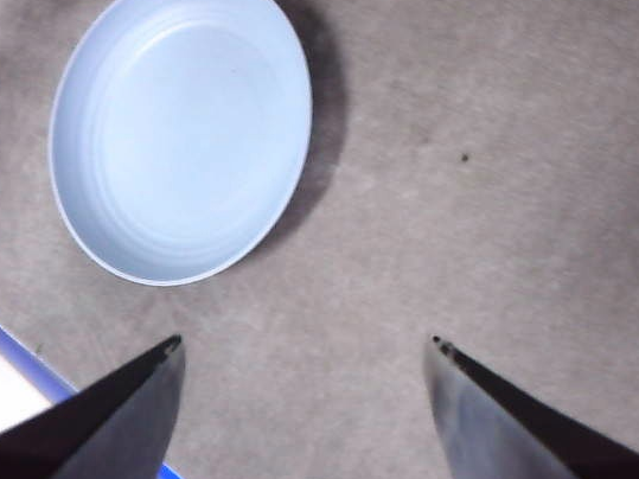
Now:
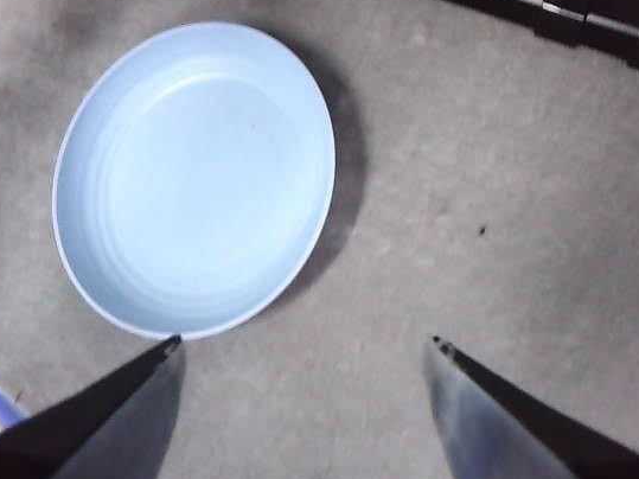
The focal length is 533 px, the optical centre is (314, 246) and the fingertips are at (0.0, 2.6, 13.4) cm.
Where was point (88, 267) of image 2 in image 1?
[88, 223]
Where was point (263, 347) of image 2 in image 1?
[258, 290]
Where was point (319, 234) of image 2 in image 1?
[299, 178]
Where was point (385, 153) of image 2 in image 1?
[365, 86]
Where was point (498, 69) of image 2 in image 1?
out of view
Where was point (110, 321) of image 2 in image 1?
[113, 273]
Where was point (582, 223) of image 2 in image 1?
[566, 141]
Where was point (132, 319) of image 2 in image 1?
[132, 269]
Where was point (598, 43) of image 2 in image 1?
out of view
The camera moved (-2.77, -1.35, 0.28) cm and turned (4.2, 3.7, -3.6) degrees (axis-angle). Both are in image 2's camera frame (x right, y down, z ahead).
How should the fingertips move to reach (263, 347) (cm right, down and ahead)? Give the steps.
Match in image 1: (258, 290)
Lens distortion: small
Corrected for the turn = (258, 290) rotated by (-4.2, -3.7, 3.6) degrees = (218, 325)
Shift in x = 218 - 263 = -45 px
Pixels from centre = 218 - 314 = -96 px
Depth = (focal length * move right - pixels from centre * move ahead) / shift = (533 * (-2.77) - (-96) * 0.28) / (-45) = (-1476.41 - (-26.88)) / (-45) = -1449.53 / (-45) = 32.2 cm
Right of the camera = (x - centre x) * depth / focal length = (263 - 314) * 32.2 / 533 = -3.1 cm
Down from the camera = (y - centre y) * depth / focal length = (347 - 246) * 32.2 / 533 = 6.1 cm
From the fingertips = (right, down, depth) - fingertips = (-3.1, 6.1, 32.2) - (0.0, 2.6, 13.4) = (-3.1, 3.5, 18.8) cm
Between the fingers? no
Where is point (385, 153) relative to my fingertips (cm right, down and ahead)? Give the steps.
Match in image 1: (365, 86)
Lens distortion: small
Corrected for the turn = (365, 86) rotated by (-4.2, -3.7, 3.6) degrees = (338, 131)
Shift in x = 338 - 385 = -47 px
Pixels from centre = 338 - 314 = 24 px
Depth = (focal length * move right - pixels from centre * move ahead) / shift = (533 * (-2.77) - 24 * 0.28) / (-47) = (-1476.41 - 6.72) / (-47) = -1483.13 / (-47) = 31.6 cm
Right of the camera = (x - centre x) * depth / focal length = (385 - 314) * 31.6 / 533 = 4.2 cm
Down from the camera = (y - centre y) * depth / focal length = (153 - 246) * 31.6 / 533 = -5.5 cm
From the fingertips = (right, down, depth) - fingertips = (4.2, -5.5, 31.6) - (0.0, 2.6, 13.4) = (4.2, -8.1, 18.2) cm
Between the fingers? no
